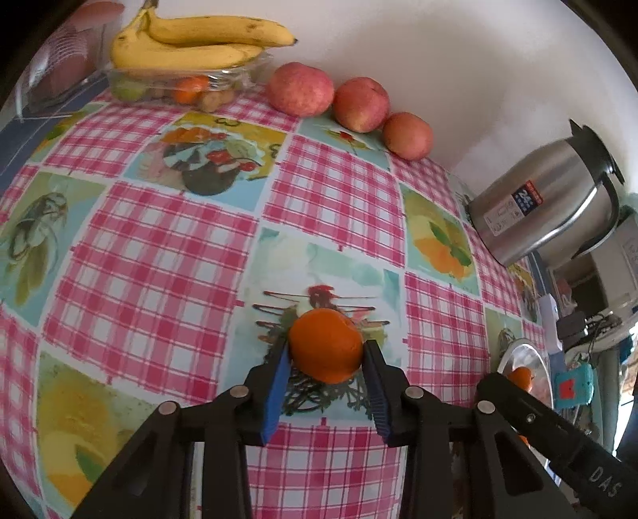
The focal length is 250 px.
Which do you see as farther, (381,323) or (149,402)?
(381,323)

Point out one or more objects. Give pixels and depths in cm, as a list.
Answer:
- orange mandarin (325,345): 10.9 cm

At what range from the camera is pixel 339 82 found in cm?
25.4

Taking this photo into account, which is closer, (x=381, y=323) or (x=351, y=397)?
(x=351, y=397)

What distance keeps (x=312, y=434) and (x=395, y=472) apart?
7.1cm

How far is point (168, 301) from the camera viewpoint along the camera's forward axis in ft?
0.380

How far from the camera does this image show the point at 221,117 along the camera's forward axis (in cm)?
19.1

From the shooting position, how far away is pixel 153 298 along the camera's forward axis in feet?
0.368

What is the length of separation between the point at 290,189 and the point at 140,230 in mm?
115

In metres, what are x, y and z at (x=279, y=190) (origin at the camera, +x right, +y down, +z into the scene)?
(-0.034, -0.070, 0.177)

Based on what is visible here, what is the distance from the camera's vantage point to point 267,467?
0.101m

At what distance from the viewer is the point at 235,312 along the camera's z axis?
13.1 cm

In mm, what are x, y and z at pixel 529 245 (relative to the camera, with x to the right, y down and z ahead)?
(303, -52, 263)

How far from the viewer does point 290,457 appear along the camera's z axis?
108 millimetres

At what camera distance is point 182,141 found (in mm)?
158

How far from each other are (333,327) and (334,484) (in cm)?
9.9

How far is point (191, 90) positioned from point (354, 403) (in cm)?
30.8

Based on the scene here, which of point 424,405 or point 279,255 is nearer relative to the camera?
point 424,405
